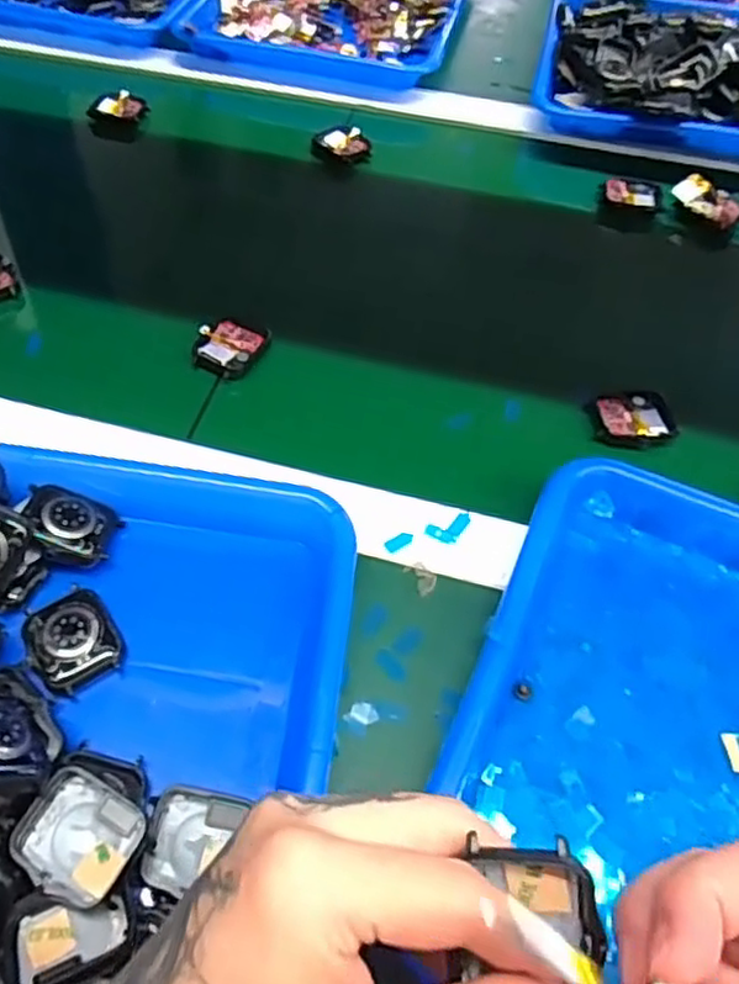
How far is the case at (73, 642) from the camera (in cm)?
34.2
